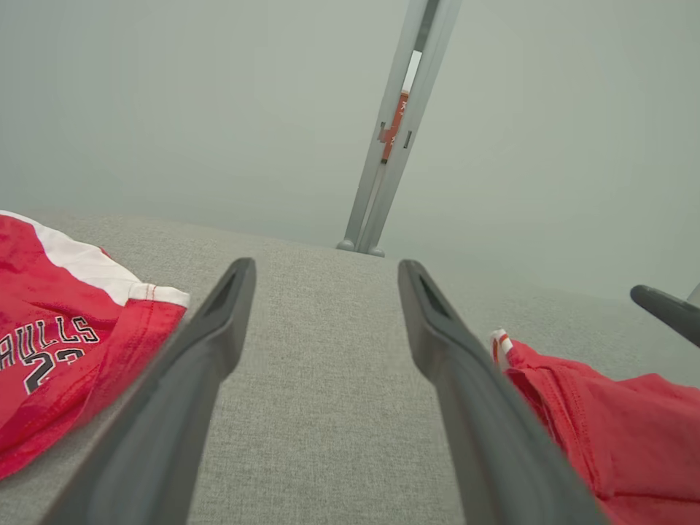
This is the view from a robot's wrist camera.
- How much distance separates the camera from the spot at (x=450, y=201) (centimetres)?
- 80 centimetres
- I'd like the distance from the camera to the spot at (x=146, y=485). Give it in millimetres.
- 51 millimetres
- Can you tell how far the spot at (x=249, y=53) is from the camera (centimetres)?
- 60 centimetres
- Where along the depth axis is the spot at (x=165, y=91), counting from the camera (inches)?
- 24 inches
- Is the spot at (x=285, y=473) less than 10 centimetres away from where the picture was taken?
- Nope
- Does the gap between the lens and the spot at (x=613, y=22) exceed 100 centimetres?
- Nope
